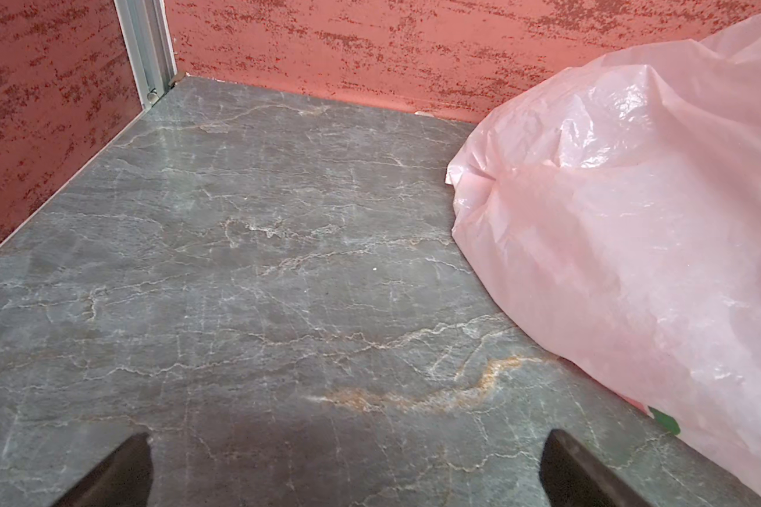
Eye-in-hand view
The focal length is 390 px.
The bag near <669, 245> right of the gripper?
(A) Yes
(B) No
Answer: (A)
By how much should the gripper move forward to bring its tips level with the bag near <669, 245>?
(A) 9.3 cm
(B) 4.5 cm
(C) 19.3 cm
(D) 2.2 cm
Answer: (A)
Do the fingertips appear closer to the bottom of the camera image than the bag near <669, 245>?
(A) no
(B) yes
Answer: (B)
